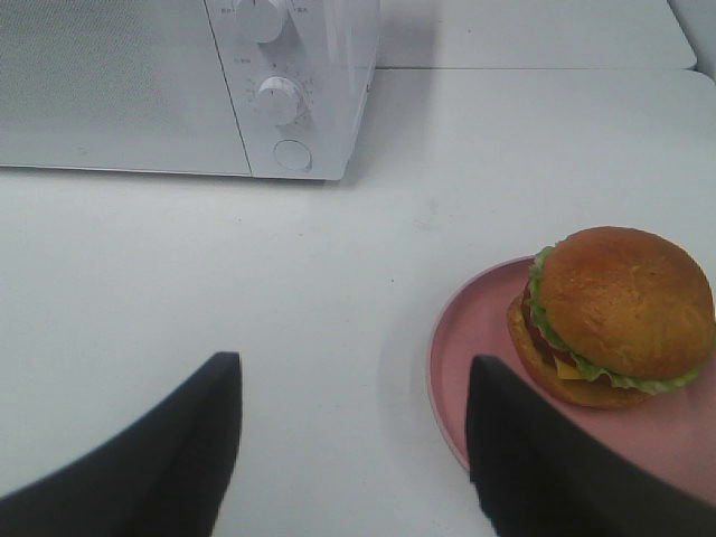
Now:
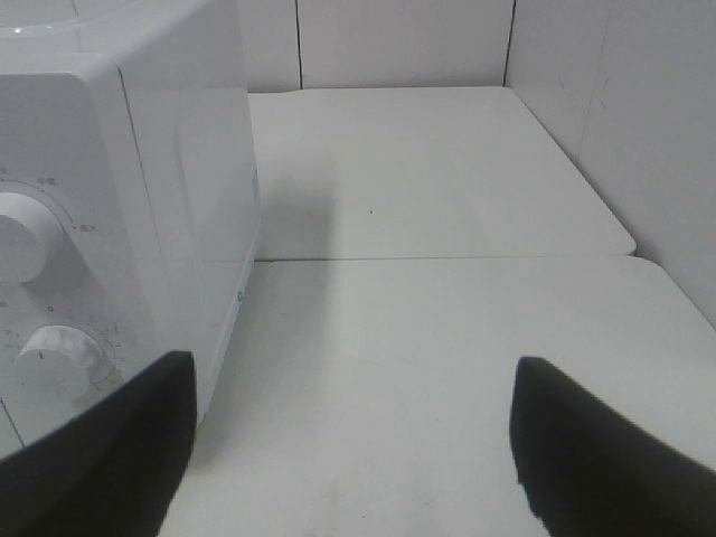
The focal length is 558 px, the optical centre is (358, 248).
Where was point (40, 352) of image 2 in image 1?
[272, 90]
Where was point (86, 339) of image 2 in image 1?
[294, 86]
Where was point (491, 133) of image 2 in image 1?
out of view
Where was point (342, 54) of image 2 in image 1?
out of view
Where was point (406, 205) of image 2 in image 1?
[500, 26]
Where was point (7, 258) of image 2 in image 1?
[260, 27]
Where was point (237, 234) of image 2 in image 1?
[367, 39]
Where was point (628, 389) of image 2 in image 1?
[652, 159]
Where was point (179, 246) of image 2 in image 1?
[342, 33]
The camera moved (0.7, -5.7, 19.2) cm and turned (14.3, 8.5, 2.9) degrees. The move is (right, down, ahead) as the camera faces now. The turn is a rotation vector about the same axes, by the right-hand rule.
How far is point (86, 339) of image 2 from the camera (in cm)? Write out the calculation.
Same point in image 1: (294, 86)
Lens distortion: small
Without the rotation = (294, 86) rotated by (-14.3, -8.5, -2.9) degrees = (207, 233)
Shift in x = 207 - 86 = 121 px
Pixels from centre = 207 - 358 = -151 px
Depth = (focal length * move right - pixels from centre * move ahead) / shift = (558 * 0.7 - (-151) * 19.2) / 121 = (390.6 - (-2899.2)) / 121 = 3289.8 / 121 = 27.2 cm
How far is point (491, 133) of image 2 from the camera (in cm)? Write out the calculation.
Same point in image 1: out of view, so can't triangulate
Estimated depth ~ 84.0 cm
